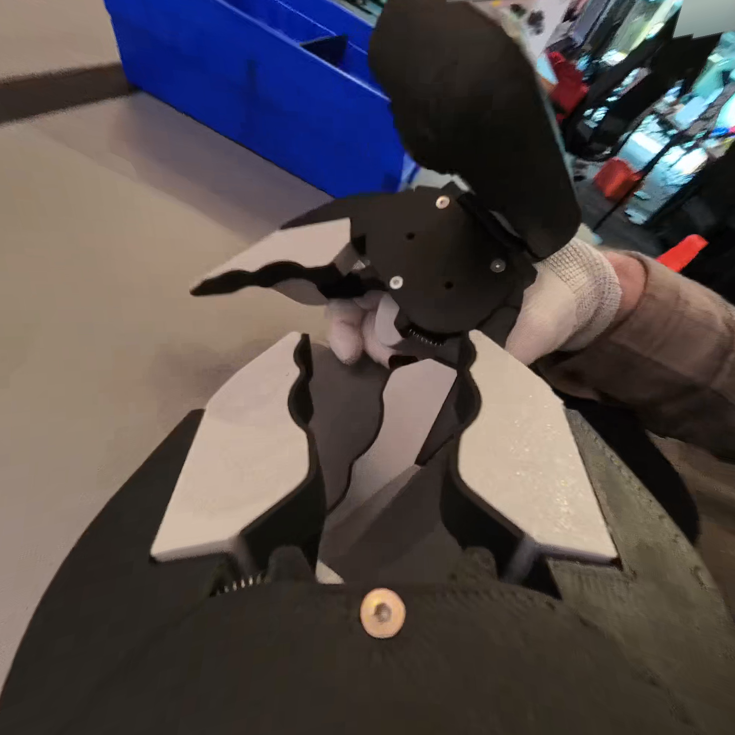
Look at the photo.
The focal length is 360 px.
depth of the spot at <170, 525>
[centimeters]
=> 6.6
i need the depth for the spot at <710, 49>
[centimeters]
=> 199.8
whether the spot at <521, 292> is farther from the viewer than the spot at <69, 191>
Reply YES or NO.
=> NO
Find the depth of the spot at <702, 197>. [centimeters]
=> 199.5
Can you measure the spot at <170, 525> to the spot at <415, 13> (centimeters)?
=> 11.3
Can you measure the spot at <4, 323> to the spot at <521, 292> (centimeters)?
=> 24.8
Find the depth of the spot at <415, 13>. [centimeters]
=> 7.5
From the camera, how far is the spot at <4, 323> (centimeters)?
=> 18.8
